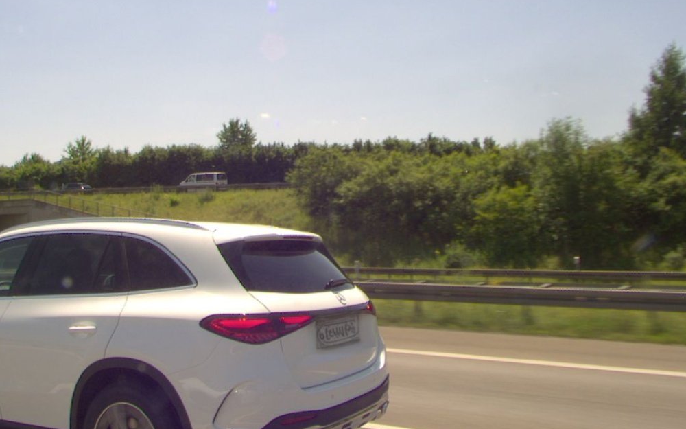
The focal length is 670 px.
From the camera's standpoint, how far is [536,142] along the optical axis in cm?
3764

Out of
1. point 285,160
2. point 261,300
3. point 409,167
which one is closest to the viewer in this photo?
point 261,300

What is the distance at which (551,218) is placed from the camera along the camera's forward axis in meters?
34.7

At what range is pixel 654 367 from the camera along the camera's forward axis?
880cm

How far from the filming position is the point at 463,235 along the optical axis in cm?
3703

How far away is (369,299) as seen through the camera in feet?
10.7

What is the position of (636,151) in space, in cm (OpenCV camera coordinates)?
(1408, -290, 3451)

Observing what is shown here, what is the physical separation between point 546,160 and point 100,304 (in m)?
31.5

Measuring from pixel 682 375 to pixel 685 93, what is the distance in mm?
30075

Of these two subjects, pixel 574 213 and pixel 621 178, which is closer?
pixel 621 178

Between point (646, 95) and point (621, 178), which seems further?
point (646, 95)

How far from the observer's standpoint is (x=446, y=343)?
3.28m

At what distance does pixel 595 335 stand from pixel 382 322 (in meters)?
9.12

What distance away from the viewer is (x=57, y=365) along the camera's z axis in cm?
381

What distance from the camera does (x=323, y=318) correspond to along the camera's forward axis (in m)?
3.16

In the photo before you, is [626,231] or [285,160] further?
[285,160]

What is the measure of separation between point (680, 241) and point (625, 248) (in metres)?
2.19

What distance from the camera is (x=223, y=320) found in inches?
134

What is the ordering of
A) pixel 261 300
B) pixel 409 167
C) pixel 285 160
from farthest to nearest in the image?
pixel 285 160, pixel 409 167, pixel 261 300

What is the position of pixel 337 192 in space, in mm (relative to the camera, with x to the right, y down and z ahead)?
(-386, -1264, 40592)

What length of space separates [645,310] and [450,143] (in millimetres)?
50004

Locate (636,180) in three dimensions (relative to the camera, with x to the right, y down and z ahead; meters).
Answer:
(14.06, -1.52, 34.38)

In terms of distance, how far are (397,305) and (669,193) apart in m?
32.3
